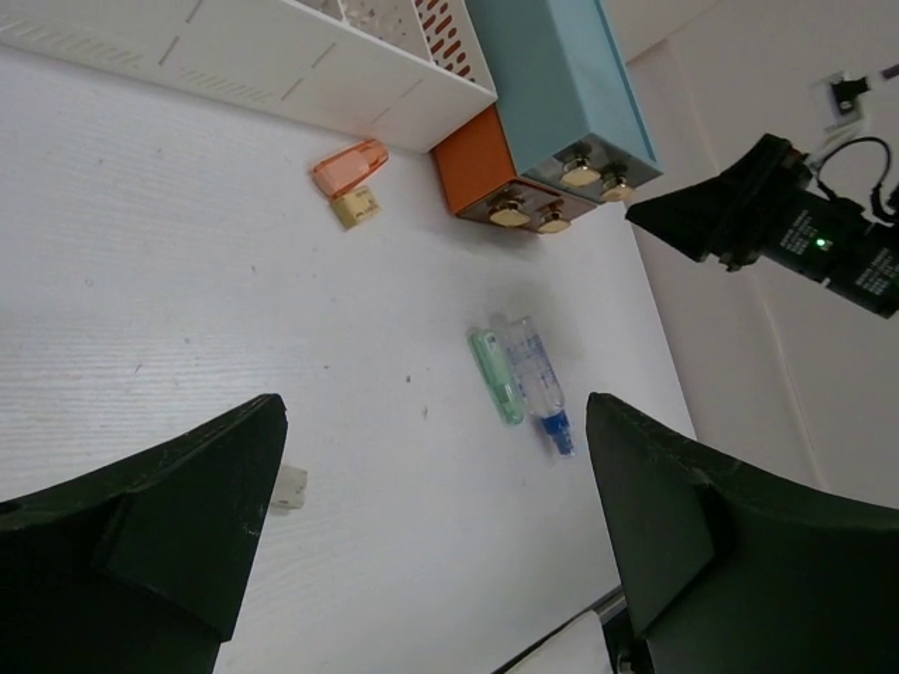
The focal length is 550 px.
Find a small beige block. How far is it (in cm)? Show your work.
Pixel: (288, 485)
Endpoints: (286, 508), (294, 468)
Span in pixels = sqrt((294 - 286)**2 + (508 - 468)**2) = 41 px
Physical span ~ 2.1 cm
Distance from the camera = focal length * physical span / span in pixels = 550 * 2.1 / 41 = 28.2 cm
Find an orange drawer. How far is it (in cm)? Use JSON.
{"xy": [482, 162], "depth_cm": 47.2}
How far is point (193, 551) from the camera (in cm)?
9.7
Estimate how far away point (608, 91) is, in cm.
48.3
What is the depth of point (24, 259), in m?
0.241
